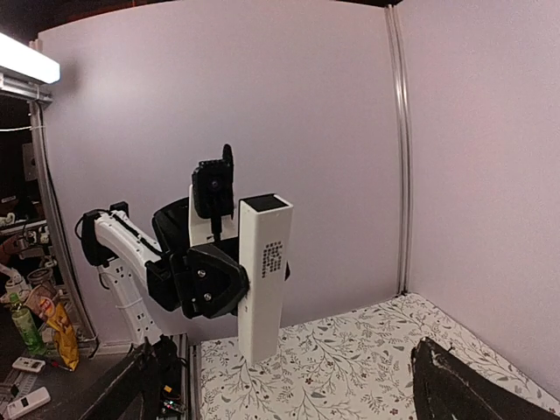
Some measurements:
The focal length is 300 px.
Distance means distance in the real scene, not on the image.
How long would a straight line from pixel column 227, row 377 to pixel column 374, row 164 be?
About 28.0 inches apart.
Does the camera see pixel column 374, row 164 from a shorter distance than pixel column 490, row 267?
no
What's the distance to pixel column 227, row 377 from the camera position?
Roughly 24.7 inches from the viewpoint.
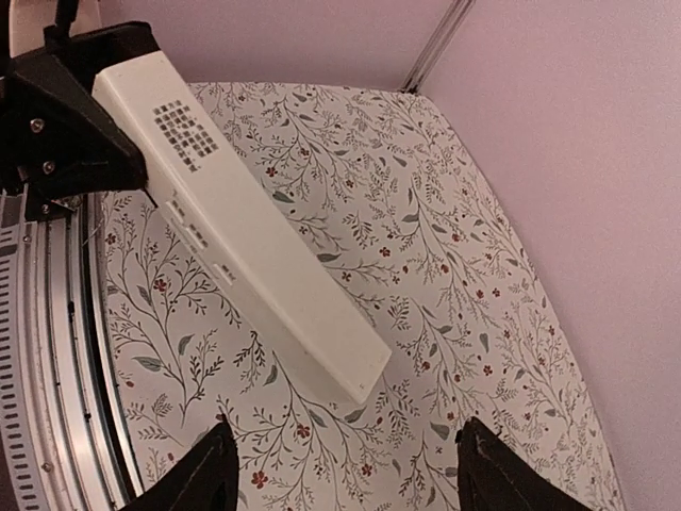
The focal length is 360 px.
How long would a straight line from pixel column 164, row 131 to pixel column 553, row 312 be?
About 27.7 inches apart.
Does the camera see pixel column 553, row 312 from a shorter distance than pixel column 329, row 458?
no
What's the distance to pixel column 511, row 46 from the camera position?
Roughly 23.5 inches from the viewpoint.
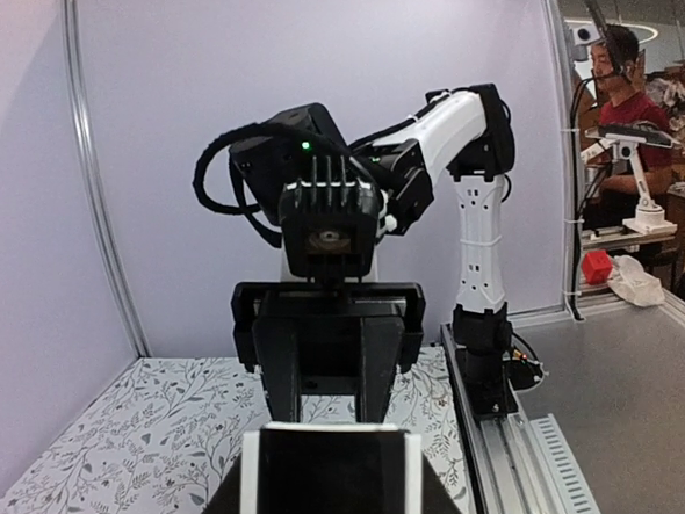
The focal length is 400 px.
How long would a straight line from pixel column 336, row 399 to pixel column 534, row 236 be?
About 19.8 inches apart.
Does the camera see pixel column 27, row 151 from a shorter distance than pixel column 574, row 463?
no
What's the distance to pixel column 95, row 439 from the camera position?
Roughly 22.3 inches from the viewpoint.
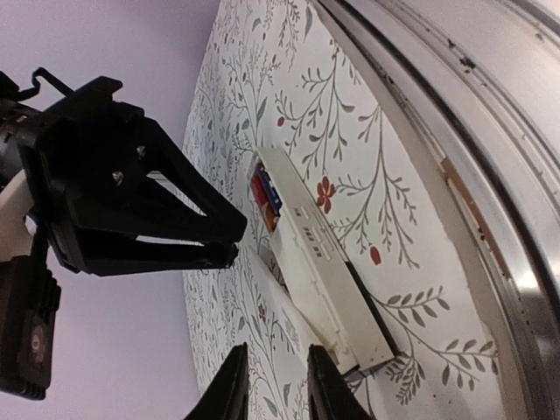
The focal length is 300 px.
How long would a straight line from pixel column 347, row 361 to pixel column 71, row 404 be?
About 29.2 inches apart.
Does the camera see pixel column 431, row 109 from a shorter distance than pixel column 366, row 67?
yes
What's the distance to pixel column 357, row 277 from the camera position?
Roughly 5.3 inches from the viewpoint.
